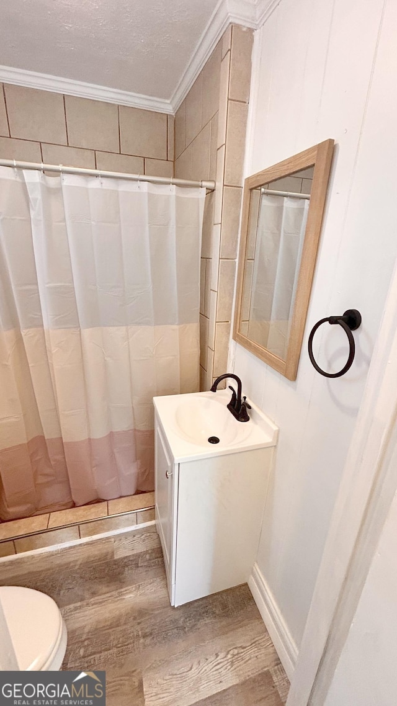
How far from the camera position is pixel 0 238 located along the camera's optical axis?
1.20 metres

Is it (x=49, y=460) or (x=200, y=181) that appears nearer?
(x=200, y=181)

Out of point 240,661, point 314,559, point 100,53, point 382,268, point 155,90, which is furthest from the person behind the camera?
point 155,90

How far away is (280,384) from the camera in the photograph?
1087 mm

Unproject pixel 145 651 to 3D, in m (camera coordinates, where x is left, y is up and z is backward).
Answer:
(0.20, -1.14, -1.16)

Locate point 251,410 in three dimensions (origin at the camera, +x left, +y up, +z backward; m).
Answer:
(-0.22, -0.24, -1.29)

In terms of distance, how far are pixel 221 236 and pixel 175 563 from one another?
135 cm

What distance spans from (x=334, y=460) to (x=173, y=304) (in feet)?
3.20

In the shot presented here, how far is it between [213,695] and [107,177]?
1952mm

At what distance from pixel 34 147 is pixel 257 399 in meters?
1.81

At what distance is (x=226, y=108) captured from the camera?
1.18 meters

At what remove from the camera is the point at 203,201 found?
1.35 metres

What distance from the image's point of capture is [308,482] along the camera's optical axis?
37.9 inches

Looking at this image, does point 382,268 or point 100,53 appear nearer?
point 382,268

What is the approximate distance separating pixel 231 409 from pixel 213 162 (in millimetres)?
1080

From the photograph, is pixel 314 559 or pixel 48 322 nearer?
pixel 314 559

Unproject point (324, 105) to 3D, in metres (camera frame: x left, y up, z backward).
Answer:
(-0.33, 0.66, -0.81)

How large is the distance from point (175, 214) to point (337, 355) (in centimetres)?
94

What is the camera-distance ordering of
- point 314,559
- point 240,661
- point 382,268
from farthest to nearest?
point 240,661, point 314,559, point 382,268

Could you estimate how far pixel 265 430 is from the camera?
119cm

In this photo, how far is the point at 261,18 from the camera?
3.52 feet

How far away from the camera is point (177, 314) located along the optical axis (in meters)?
1.51

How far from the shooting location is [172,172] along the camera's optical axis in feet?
6.42
